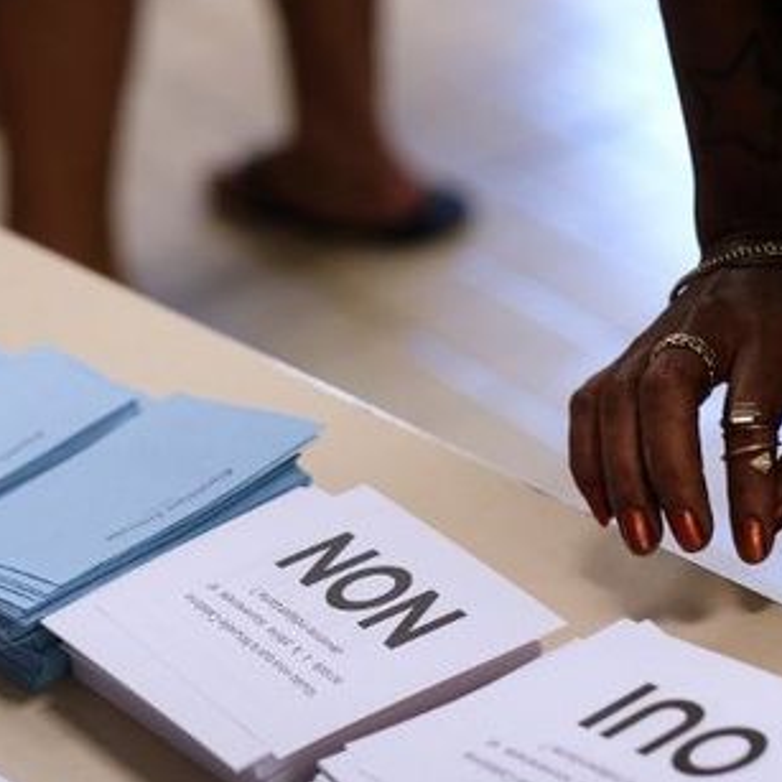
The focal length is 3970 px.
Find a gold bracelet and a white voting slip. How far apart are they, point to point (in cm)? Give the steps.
Gold bracelet: pixel (762, 253), depth ≈ 147.4 cm
White voting slip: pixel (296, 635), depth ≈ 134.1 cm
Offset in the image plane ≈ 21.7 cm
Depth offset = 147.4 - 134.1 = 13.3 cm
Distance = sqrt(offset in the image plane^2 + depth offset^2) = sqrt(21.7^2 + 13.3^2) = 25.5 cm
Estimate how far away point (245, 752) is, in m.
1.295
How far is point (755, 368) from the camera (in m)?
1.413
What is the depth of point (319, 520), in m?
1.396
